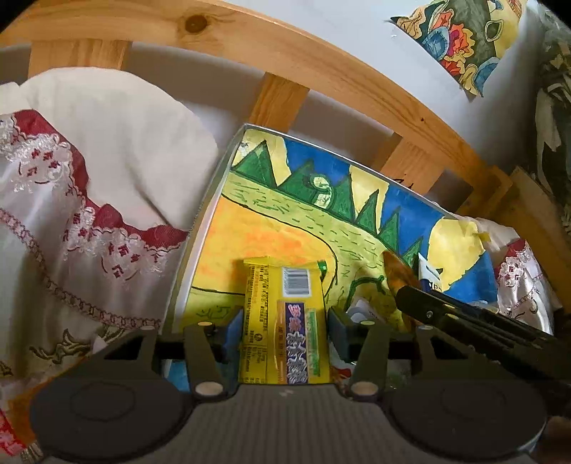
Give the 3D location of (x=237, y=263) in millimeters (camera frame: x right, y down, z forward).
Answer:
(-38, 12, 199)

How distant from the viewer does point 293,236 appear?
0.756 feet

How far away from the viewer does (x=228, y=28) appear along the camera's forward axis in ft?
0.55

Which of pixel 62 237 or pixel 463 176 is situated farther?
pixel 463 176

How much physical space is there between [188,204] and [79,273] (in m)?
0.11

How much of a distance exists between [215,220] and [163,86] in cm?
14.6

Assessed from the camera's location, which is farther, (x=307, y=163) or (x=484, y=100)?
(x=484, y=100)

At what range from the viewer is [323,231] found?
0.809 ft

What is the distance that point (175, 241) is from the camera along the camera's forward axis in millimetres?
190

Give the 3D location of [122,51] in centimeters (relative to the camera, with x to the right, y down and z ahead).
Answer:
(-14.8, -17.7, 15.3)

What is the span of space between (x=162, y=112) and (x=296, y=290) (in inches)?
7.37

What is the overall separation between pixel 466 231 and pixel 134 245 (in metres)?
0.39

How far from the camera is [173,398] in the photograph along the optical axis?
0.05m

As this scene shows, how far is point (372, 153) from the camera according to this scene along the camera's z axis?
0.32m

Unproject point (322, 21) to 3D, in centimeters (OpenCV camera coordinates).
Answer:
(4.2, -26.8, 22.6)

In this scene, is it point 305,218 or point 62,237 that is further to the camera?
point 305,218

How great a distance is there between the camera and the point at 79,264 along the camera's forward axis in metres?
0.14

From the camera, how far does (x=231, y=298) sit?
18.3 centimetres

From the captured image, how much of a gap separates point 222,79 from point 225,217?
13.7cm

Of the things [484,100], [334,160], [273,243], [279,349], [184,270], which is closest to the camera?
[279,349]

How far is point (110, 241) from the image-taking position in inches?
6.55

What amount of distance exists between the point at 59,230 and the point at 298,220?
20.1 cm

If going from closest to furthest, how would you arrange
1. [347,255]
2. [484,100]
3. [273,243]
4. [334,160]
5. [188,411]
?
1. [188,411]
2. [273,243]
3. [347,255]
4. [334,160]
5. [484,100]
